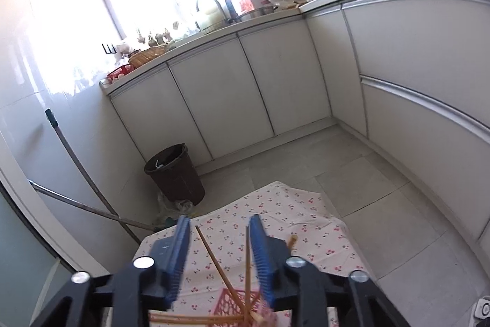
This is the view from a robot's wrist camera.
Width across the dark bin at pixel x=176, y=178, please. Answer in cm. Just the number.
21.4

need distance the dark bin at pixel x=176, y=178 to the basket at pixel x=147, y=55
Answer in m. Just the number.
0.746

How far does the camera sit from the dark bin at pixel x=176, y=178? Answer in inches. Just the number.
41.8

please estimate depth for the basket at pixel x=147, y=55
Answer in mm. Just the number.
1092

